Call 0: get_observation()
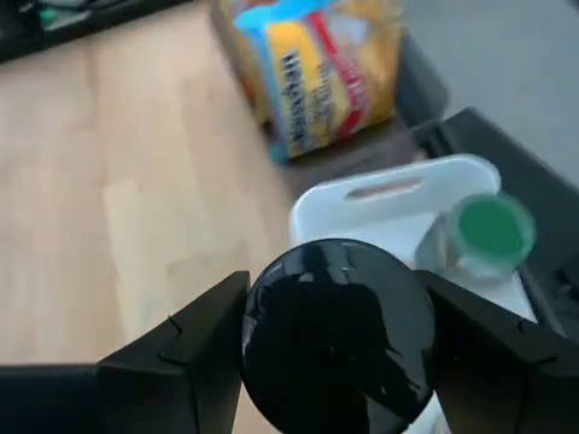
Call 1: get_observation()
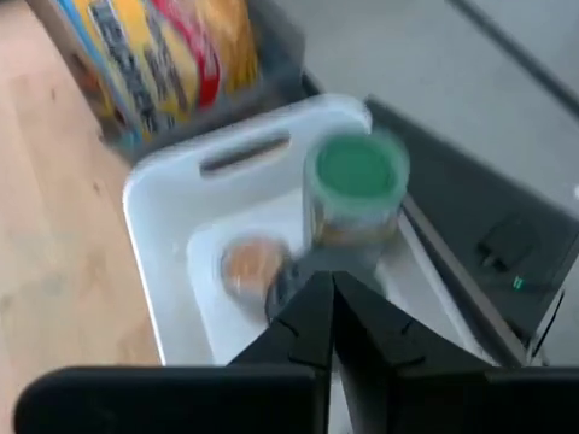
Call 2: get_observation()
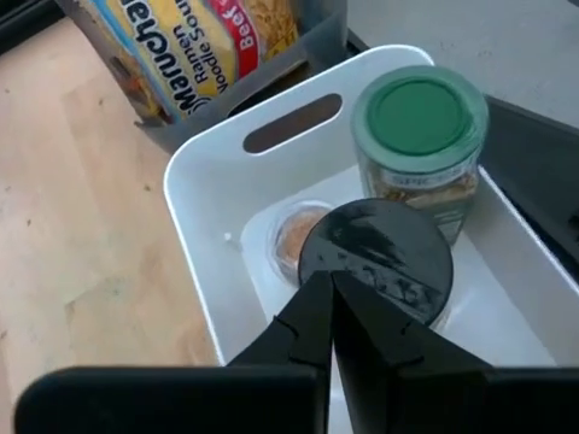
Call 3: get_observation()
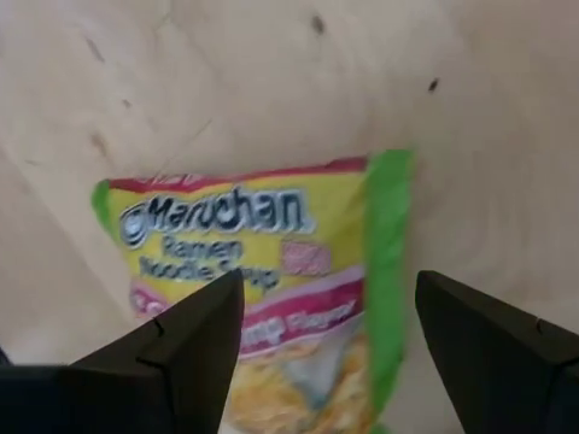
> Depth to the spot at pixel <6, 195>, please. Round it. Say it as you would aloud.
twenty-six centimetres
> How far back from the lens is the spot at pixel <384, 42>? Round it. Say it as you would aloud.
thirteen centimetres
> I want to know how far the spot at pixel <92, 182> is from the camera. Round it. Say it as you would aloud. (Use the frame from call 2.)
twenty-three centimetres
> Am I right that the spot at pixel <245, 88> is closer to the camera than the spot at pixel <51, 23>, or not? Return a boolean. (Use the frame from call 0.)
true
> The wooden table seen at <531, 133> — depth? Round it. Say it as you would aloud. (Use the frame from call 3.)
twelve centimetres
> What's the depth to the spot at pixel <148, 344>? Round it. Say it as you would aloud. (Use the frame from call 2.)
twenty centimetres
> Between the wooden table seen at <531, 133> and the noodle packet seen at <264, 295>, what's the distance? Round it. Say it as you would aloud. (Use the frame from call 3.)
ten centimetres
